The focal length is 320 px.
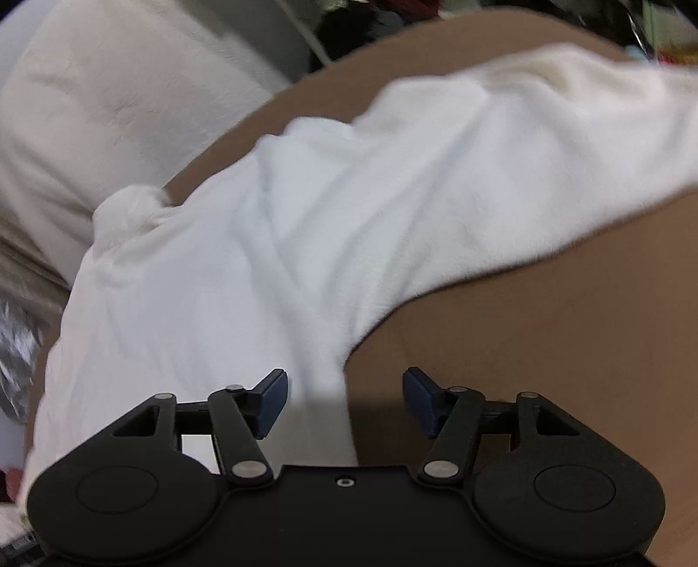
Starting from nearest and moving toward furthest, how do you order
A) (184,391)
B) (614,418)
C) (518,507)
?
(518,507) → (614,418) → (184,391)

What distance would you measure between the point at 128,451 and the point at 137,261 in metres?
0.302

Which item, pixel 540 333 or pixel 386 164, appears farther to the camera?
pixel 386 164

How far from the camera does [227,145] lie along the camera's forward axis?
371 millimetres

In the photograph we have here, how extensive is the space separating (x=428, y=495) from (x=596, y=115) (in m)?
0.228

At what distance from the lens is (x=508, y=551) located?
0.034 meters

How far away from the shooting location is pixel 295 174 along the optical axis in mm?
229

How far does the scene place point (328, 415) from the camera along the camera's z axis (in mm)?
153

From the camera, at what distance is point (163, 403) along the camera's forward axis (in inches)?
3.26

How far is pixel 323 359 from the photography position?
0.164 metres

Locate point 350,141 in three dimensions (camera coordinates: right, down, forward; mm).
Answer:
(6, -124, 229)

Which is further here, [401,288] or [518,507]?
[401,288]

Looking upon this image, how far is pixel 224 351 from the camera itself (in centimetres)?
19.2

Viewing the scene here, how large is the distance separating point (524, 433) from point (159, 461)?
83 mm

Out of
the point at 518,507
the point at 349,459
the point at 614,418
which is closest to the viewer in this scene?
the point at 518,507

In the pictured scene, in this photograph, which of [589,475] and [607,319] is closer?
[589,475]

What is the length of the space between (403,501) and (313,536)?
1.8cm

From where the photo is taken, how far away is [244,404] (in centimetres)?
10.0

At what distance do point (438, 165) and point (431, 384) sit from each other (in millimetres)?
130

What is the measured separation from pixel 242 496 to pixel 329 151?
237 mm

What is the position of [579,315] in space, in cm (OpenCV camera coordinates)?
(10.6, 0.5, 11.9)

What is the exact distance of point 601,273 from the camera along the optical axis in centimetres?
11.9

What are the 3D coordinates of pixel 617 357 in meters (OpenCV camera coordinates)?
(0.118, 0.023, 0.103)
